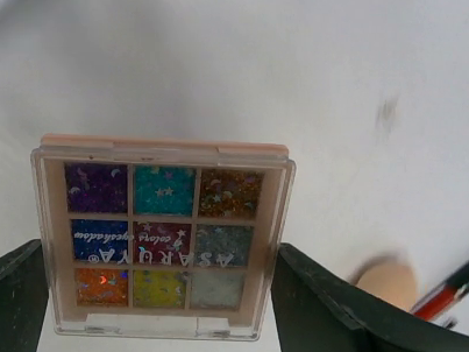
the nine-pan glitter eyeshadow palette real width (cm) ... 7
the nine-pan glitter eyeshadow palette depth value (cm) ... 13
